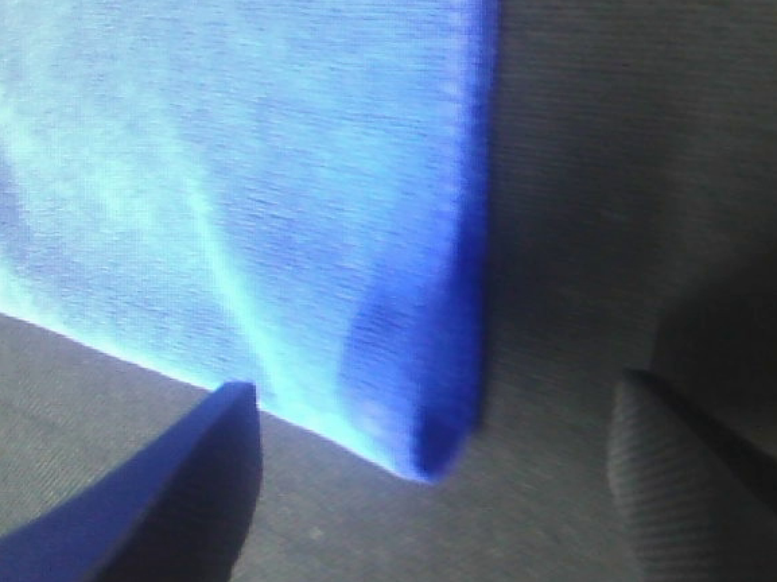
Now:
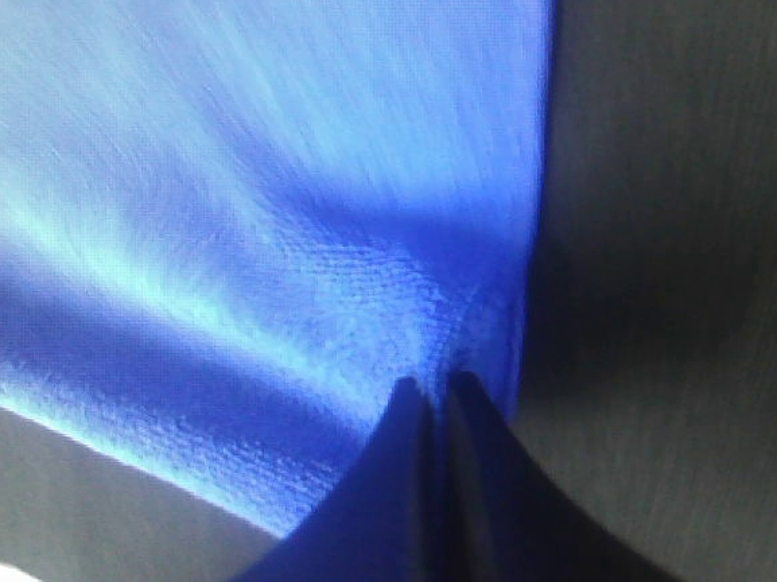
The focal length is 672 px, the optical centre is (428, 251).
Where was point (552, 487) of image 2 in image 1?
on the gripper
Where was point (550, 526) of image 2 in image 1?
on the gripper
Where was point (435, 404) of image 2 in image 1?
on the gripper
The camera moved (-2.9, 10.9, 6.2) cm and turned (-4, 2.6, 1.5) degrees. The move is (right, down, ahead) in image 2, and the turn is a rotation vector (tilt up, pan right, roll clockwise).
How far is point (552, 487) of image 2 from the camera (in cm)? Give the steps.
Same point in image 1: it moves with the camera, so can't triangulate
Depth by eye ≈ 8.0 cm
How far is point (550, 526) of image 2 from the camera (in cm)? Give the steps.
Same point in image 1: it moves with the camera, so can't triangulate
Depth by eye ≈ 7.2 cm
